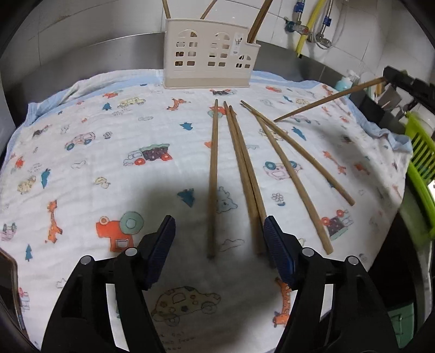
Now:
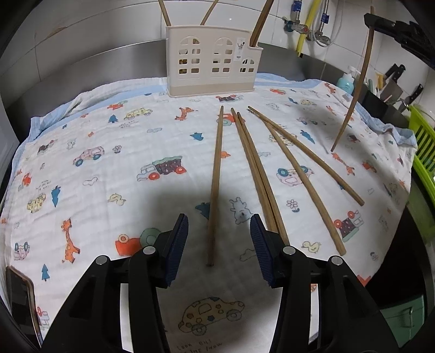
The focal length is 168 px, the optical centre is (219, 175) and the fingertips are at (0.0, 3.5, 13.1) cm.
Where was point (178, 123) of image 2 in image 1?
[169, 113]
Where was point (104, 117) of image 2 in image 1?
[99, 105]
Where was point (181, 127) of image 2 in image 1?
[172, 117]
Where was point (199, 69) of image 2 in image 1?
[195, 62]
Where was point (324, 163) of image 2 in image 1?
[314, 160]
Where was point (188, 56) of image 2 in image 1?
[185, 49]
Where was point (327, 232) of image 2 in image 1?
[313, 228]
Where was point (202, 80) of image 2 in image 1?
[198, 73]
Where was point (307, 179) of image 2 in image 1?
[296, 175]
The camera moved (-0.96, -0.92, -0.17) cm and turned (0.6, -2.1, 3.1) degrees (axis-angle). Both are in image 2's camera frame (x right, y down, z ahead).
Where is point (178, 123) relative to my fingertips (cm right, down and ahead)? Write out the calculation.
In image 1: (169, 113)
Lens distortion: small
With the camera's turn undone = (169, 113) rotated by (-0.6, 2.1, -3.1) degrees = (173, 118)
Shift in x = 173 - 178 = -5 px, too small to triangulate
Estimated depth ~ 23.1 cm
Right of the camera ~ -5.9 cm
Down from the camera ~ -7.6 cm
Offset = (right, down, depth) - fingertips = (-5.9, -7.6, 23.1) - (0.0, 3.5, 13.1) = (-5.9, -11.1, 10.0) cm
Would closing now pinch that exact spot? no
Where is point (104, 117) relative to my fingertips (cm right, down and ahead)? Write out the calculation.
In image 1: (99, 105)
Lens distortion: too large to triangulate
Estimated depth ~ 23.5 cm
Right of the camera ~ -20.4 cm
Down from the camera ~ -10.4 cm
Offset = (right, down, depth) - fingertips = (-20.4, -10.4, 23.5) - (0.0, 3.5, 13.1) = (-20.4, -13.9, 10.4) cm
Would closing now pinch that exact spot? no
